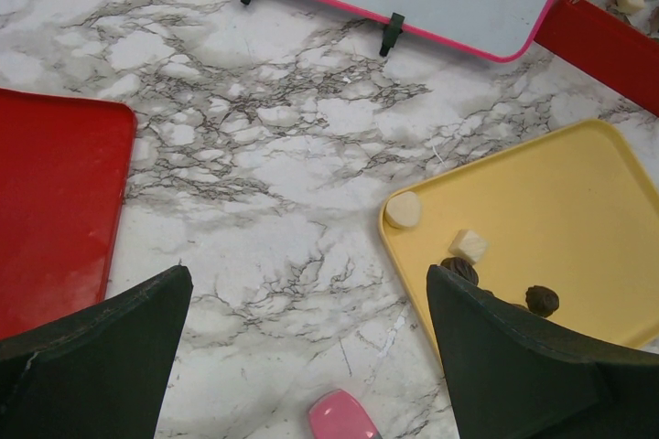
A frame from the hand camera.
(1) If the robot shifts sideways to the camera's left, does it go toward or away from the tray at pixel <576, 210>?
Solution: away from
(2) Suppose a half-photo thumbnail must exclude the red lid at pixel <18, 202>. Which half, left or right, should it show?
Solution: right
